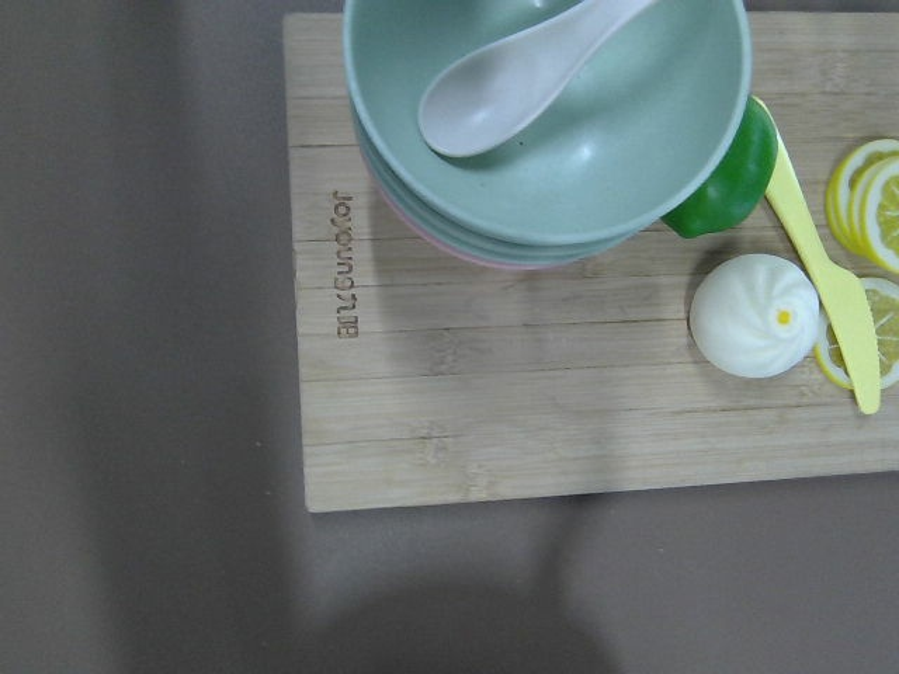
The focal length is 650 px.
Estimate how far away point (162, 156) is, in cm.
31.7
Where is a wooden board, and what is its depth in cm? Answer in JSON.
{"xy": [485, 385], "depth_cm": 31.9}
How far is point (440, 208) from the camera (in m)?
0.206
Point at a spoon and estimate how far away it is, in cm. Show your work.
Position in the image: (497, 87)
Edge pixels: (516, 33), (557, 95)
Apparent span = √((557 − 516)² + (95 − 33)²) = 74 px
Actual span ≈ 2.8 cm
Depth = focal length × actual span ÷ apparent span = 650 × 2.8 ÷ 74 = 24.6 cm
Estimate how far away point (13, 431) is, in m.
0.314
